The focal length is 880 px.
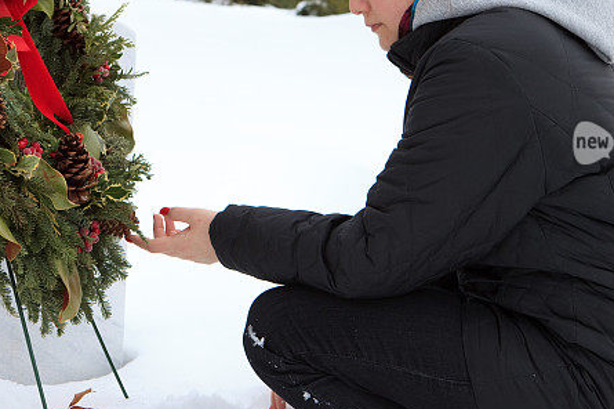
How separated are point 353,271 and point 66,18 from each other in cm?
103

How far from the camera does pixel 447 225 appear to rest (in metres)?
1.63

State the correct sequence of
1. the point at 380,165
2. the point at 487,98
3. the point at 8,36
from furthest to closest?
the point at 380,165, the point at 8,36, the point at 487,98

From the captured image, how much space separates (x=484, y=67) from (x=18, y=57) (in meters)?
1.05

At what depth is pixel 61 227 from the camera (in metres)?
2.09

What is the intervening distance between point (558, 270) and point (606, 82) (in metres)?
0.39

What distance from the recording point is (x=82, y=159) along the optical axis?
2108mm

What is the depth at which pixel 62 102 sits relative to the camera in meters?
2.08

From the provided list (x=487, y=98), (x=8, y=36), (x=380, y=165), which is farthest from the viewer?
(x=380, y=165)

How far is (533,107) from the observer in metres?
1.61

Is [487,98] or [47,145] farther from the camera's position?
[47,145]

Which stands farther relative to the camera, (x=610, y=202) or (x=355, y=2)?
(x=355, y=2)

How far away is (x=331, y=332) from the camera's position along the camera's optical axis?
6.16ft

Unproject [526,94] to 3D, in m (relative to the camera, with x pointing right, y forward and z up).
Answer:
(0.41, 1.61, 0.20)

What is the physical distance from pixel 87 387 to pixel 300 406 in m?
0.79

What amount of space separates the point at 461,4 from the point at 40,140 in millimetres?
997

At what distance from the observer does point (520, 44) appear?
1.66 metres

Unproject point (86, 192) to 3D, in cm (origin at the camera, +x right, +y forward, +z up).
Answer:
(-52, 211, 3)

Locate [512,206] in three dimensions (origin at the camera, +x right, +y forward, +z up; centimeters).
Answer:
(38, 164, 0)

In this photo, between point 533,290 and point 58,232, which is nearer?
point 533,290

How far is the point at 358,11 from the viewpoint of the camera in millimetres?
2055

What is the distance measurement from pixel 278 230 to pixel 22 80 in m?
0.77

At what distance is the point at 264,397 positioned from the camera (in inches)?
92.1
